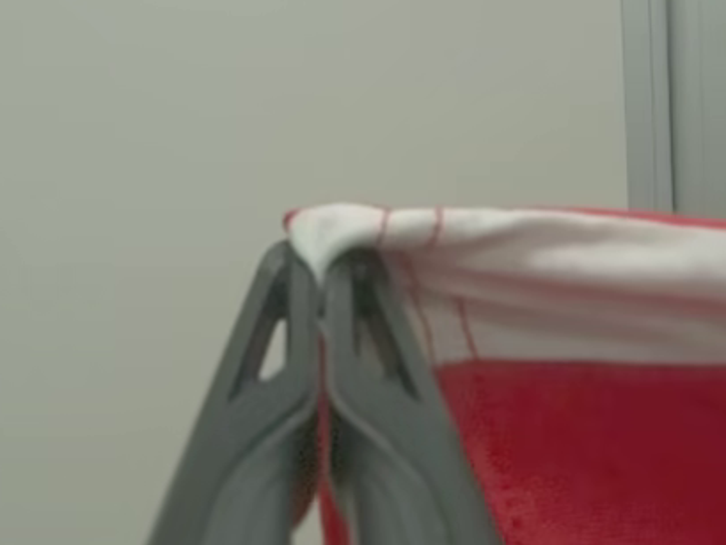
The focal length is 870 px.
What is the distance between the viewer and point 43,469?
0.598m

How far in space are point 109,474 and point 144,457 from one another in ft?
0.089

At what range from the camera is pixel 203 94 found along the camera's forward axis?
1.915ft

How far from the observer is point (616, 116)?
59.9cm

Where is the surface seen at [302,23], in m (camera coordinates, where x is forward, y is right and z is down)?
(0.582, -0.041, -0.170)

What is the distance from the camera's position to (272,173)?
1.938 feet

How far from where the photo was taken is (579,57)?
23.39 inches

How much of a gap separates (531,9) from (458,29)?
5.2cm

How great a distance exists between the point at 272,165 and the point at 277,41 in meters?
0.085

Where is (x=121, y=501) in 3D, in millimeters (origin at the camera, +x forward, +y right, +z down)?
(602, -165, 156)

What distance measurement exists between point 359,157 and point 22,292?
24.7cm

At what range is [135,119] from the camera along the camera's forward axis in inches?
22.93

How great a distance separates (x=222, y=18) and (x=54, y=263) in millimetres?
203

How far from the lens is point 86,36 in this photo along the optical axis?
1.887ft

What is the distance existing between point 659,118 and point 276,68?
0.884 ft

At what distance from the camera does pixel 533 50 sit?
1.942ft

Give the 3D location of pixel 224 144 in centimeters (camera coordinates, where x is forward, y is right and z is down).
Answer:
(58.7, -9.4, -8.8)

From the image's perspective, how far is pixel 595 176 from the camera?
0.603m
